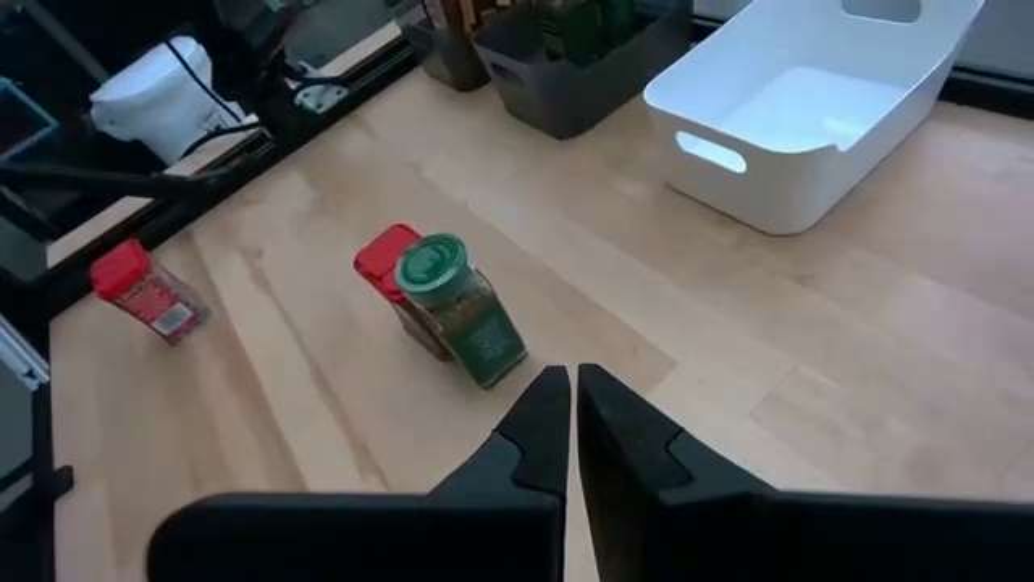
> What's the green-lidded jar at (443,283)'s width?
40 millimeters
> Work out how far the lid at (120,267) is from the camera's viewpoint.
457 millimeters
